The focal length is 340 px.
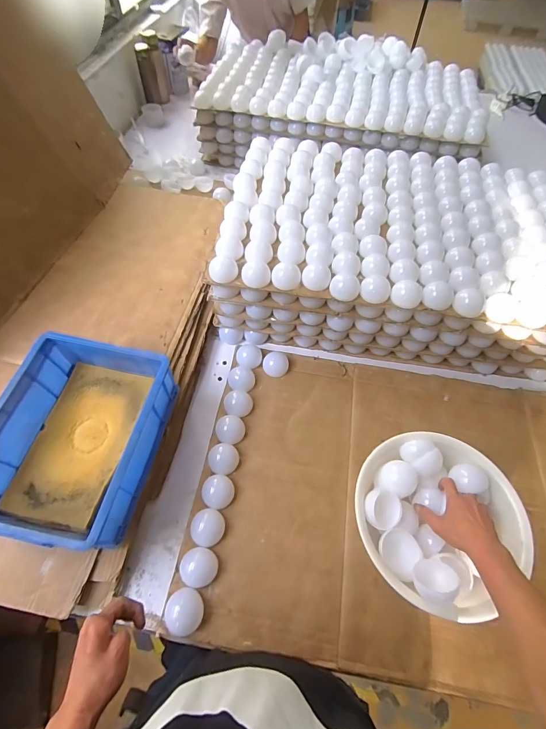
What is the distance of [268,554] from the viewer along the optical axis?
2.121 ft

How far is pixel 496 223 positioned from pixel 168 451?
0.994 meters

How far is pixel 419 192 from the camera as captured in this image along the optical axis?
93.3cm

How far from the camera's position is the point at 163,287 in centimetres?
92.1

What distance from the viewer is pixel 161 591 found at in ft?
2.030

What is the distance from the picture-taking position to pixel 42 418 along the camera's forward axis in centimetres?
68.0

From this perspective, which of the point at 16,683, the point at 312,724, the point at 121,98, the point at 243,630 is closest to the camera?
the point at 312,724

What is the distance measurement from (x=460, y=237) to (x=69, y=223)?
1.089 metres

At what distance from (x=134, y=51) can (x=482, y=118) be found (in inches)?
56.92

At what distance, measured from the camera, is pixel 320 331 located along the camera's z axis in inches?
34.17

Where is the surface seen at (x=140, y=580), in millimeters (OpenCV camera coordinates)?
(-245, 401, 624)

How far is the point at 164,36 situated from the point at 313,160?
49.60 inches

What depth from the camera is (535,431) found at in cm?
79.8

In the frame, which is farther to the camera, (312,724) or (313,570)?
(313,570)

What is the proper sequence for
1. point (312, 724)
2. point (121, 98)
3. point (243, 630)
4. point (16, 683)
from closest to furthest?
point (312, 724)
point (243, 630)
point (16, 683)
point (121, 98)

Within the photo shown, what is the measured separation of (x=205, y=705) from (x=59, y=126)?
1.325m

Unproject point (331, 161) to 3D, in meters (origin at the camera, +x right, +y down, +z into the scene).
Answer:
(0.174, -0.609, 1.008)

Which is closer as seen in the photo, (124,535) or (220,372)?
(124,535)

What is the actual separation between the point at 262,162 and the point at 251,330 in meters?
0.516

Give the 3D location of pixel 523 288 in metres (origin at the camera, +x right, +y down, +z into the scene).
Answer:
(0.568, -0.172, 0.761)

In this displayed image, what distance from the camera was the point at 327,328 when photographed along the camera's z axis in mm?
838

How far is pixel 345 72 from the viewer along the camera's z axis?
1368 millimetres

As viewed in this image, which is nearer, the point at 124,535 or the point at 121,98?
the point at 124,535
